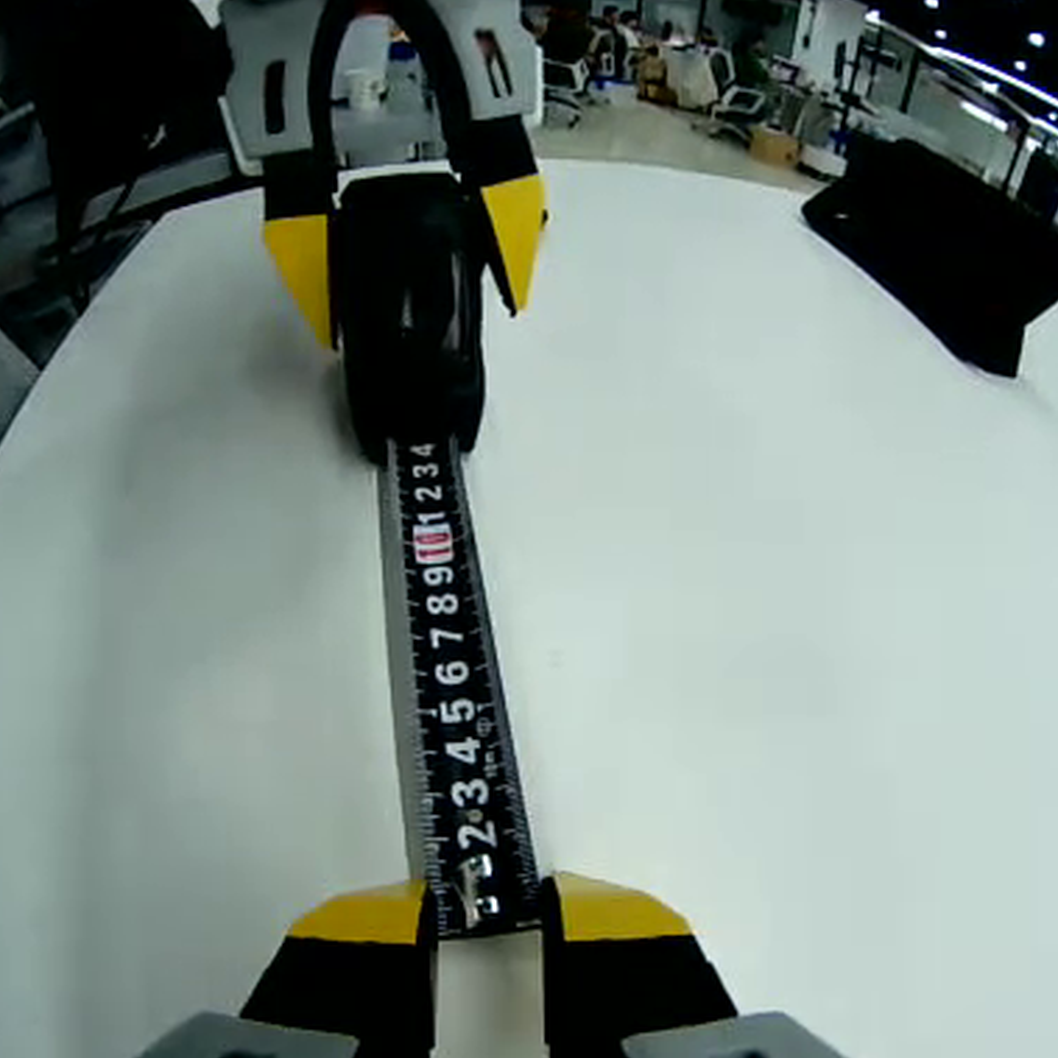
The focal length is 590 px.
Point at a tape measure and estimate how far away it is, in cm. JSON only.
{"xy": [470, 827], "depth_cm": 12.4}
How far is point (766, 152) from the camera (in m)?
2.992
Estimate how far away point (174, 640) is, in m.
0.159
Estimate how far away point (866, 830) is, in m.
0.126
